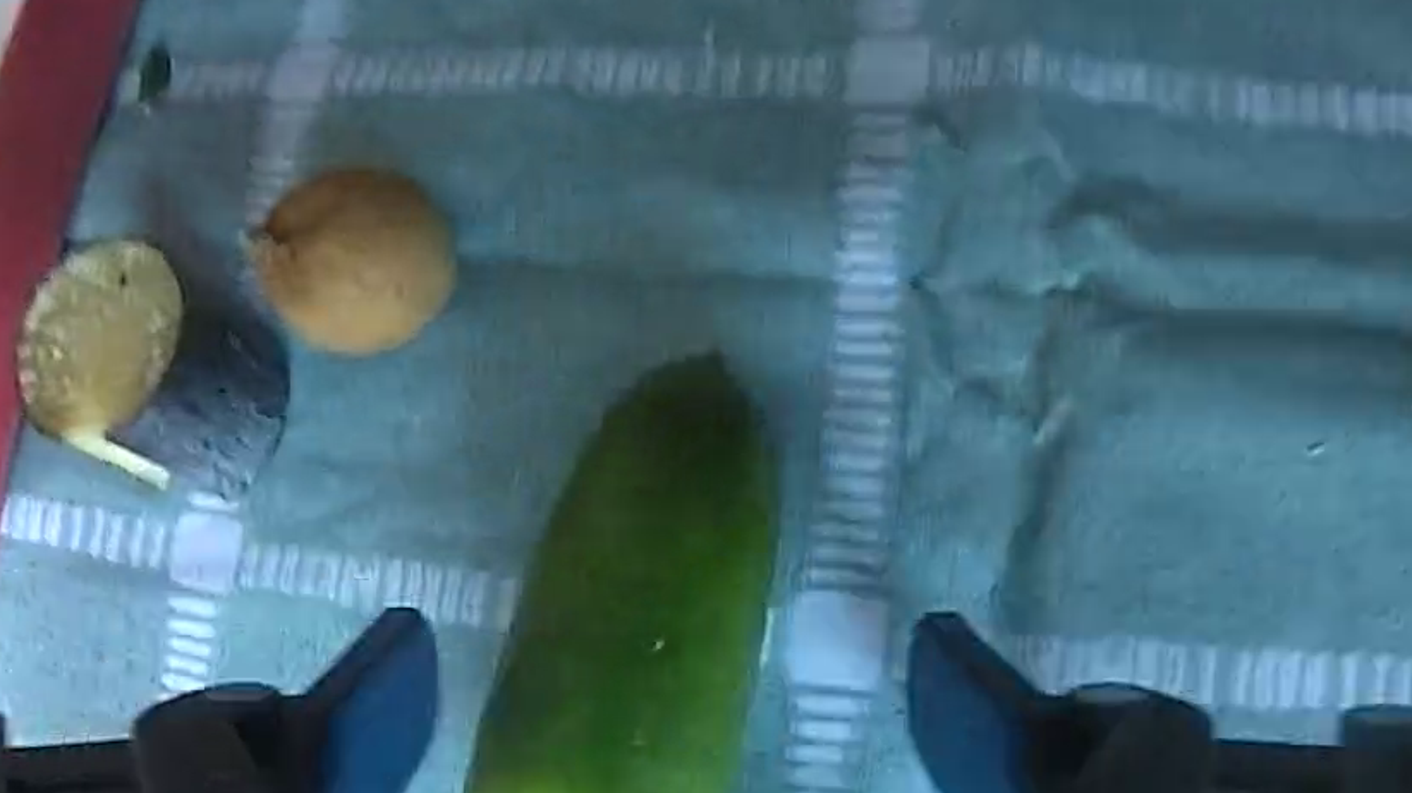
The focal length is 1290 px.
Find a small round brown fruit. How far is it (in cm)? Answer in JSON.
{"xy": [354, 260], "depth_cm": 18.6}
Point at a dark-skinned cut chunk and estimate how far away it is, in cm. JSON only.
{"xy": [155, 366], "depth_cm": 17.7}
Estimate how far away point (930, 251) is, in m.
0.186
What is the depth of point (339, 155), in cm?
21.6
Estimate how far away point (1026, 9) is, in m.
0.194
